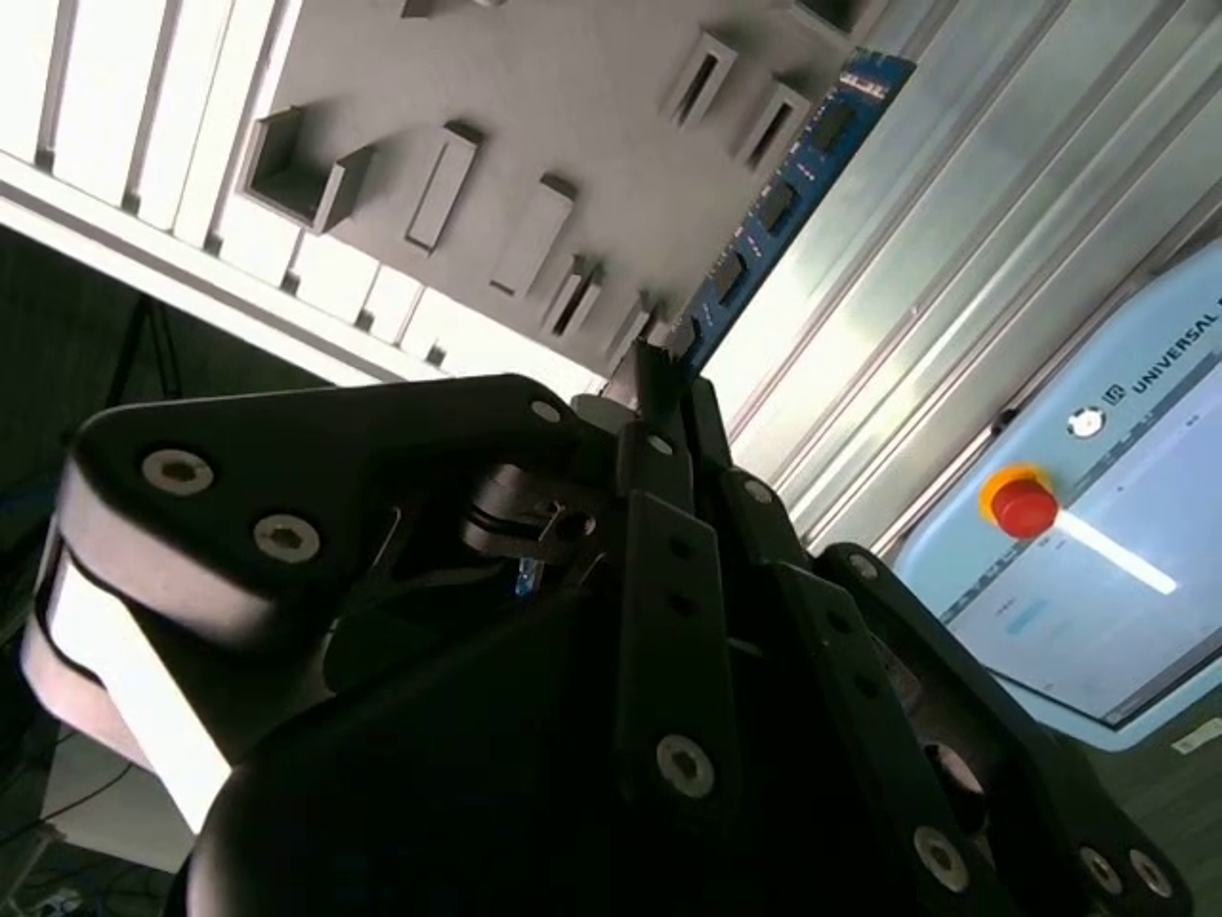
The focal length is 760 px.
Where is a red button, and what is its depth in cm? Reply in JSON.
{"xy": [1024, 507], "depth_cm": 36.7}
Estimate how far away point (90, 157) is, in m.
0.346
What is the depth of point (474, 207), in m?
0.345
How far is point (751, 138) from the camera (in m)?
0.308
